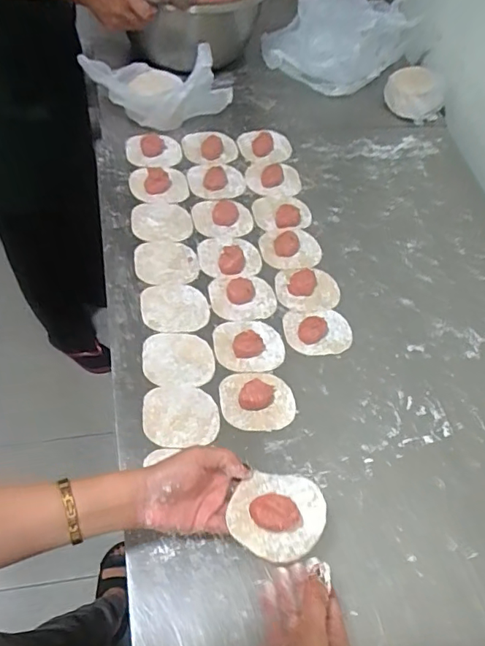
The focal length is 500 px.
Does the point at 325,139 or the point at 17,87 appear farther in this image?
the point at 17,87

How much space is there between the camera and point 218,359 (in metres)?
0.626

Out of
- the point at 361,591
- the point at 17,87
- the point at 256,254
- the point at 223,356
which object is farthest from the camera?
the point at 17,87

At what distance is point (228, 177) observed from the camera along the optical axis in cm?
83.3

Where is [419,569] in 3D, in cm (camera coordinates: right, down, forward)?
(18.1, 25.5, 48.5)

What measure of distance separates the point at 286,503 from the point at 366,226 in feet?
1.685

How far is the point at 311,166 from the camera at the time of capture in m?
0.869

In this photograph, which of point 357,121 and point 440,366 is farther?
point 357,121

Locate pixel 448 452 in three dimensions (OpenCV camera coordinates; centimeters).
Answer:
(23.5, 15.4, 57.1)

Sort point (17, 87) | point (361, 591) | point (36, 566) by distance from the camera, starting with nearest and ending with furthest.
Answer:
point (361, 591)
point (36, 566)
point (17, 87)

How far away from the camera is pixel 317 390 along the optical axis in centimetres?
60.9

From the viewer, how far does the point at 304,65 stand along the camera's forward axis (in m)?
1.026

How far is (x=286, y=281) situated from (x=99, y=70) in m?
0.475

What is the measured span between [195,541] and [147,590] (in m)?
0.067

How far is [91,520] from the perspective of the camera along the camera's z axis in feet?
1.280

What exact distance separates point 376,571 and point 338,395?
0.207 metres

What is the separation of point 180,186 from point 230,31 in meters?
0.321

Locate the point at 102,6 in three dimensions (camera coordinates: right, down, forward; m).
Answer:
(-0.229, -0.490, 0.915)

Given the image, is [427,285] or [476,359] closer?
[476,359]

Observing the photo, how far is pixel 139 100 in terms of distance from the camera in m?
0.881

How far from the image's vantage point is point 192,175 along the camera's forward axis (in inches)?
32.74

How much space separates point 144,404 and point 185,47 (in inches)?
26.23

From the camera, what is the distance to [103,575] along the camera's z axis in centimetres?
109.4
